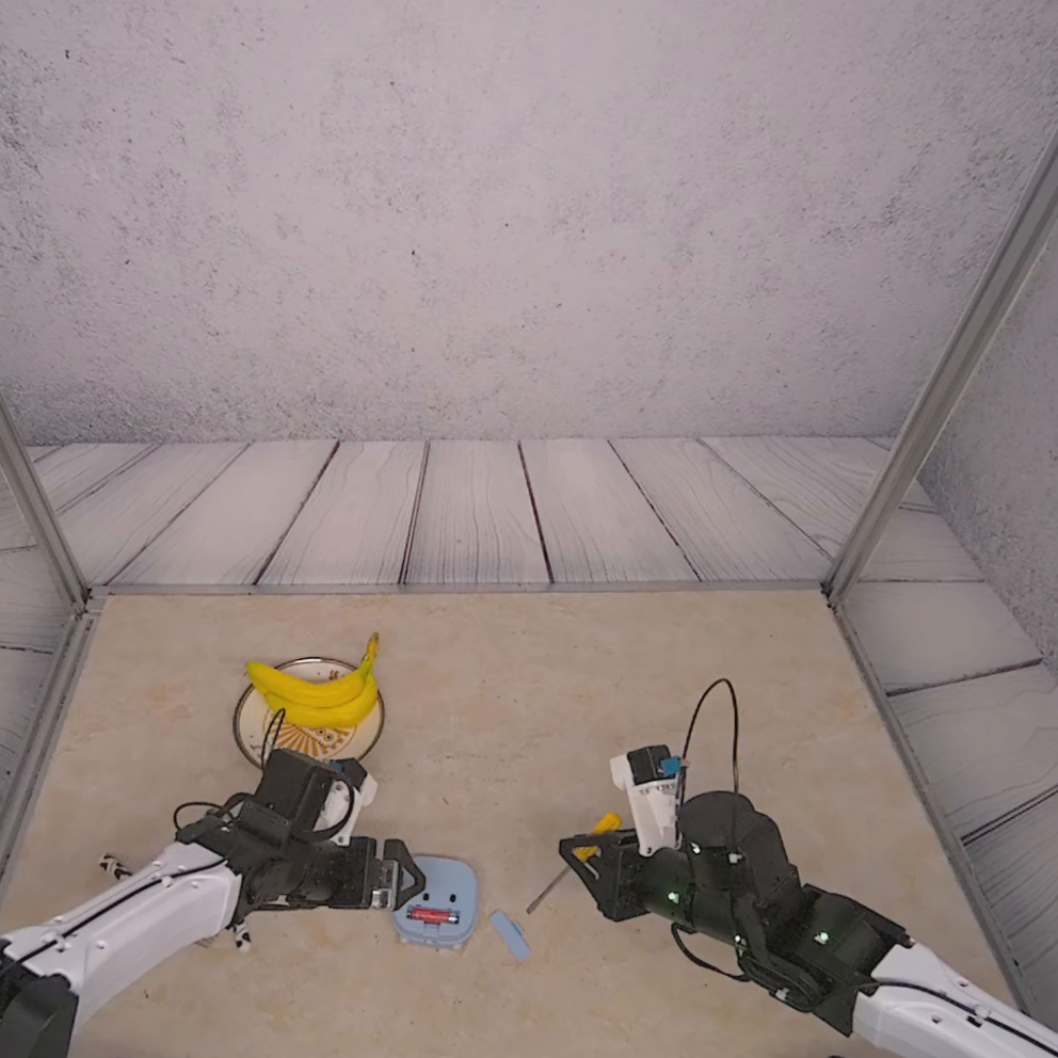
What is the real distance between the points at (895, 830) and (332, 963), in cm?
69.0
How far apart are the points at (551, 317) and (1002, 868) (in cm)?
83.2
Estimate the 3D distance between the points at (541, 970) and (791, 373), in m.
0.778
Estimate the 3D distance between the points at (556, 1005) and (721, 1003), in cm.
17.3
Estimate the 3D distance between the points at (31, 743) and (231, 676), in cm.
29.0
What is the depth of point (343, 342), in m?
0.980
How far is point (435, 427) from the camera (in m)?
1.066
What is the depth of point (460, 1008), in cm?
84.5
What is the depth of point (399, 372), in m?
1.010
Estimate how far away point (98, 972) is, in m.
0.483
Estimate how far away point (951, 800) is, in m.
1.019
